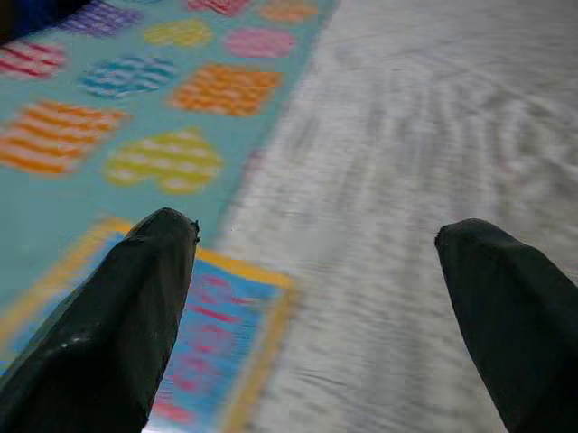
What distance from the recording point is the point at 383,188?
38.8 centimetres

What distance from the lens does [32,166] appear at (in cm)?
40.5

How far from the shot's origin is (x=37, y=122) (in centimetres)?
46.9

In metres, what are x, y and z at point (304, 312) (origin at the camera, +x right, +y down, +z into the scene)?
(0.014, 0.078, 0.286)

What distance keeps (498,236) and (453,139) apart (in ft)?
1.357

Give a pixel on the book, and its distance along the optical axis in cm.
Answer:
(208,360), 24.9 cm

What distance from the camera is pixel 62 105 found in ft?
1.630

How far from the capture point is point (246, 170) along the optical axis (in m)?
0.405

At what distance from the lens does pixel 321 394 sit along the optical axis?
0.244 meters

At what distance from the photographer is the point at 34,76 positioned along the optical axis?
555 mm

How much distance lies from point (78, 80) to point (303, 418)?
55.3 centimetres

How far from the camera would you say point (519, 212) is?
1.195 ft

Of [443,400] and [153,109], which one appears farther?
[153,109]

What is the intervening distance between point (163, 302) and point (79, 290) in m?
0.017

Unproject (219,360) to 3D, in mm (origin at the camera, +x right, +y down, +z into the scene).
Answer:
(-46, 100, 249)

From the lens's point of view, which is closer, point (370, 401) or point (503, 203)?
point (370, 401)

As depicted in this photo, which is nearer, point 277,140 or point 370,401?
point 370,401

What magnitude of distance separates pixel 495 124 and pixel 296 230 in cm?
32.1
